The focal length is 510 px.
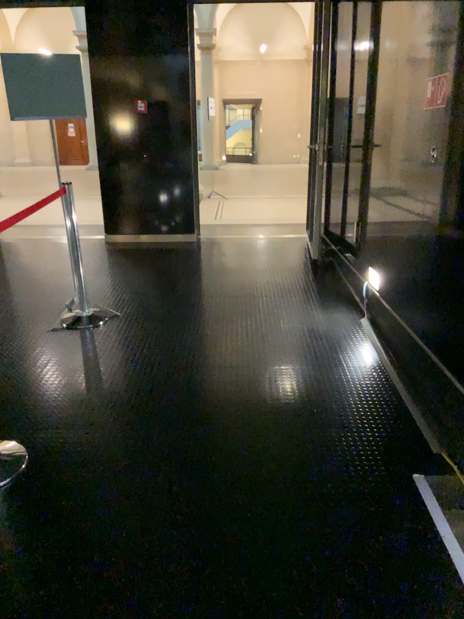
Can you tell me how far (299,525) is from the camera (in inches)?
78.3

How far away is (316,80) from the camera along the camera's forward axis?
14.9ft

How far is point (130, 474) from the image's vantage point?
2.25 meters

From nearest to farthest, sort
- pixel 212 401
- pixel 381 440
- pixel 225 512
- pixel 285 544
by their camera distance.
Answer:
pixel 285 544 → pixel 225 512 → pixel 381 440 → pixel 212 401

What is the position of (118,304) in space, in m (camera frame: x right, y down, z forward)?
(-0.92, 0.02, 4.20)

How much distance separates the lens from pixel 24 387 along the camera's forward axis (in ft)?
9.73

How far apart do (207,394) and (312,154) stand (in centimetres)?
281

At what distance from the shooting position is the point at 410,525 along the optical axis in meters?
1.94

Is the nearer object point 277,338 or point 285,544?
point 285,544

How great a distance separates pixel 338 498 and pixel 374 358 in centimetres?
130

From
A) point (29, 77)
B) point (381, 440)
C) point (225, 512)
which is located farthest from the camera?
point (29, 77)

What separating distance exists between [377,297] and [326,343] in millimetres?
498

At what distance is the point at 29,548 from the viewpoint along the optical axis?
6.12 ft

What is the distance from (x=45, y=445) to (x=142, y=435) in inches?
17.8

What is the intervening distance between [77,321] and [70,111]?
146 centimetres

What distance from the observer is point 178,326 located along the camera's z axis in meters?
3.77

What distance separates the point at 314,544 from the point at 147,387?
4.51ft

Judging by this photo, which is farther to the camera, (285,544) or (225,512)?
(225,512)

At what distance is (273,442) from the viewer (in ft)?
8.03

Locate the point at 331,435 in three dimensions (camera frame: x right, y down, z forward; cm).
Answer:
(48, 64, 249)

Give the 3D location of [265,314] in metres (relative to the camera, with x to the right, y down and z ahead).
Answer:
(0.27, 0.09, 3.97)

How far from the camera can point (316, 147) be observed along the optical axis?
15.4 feet
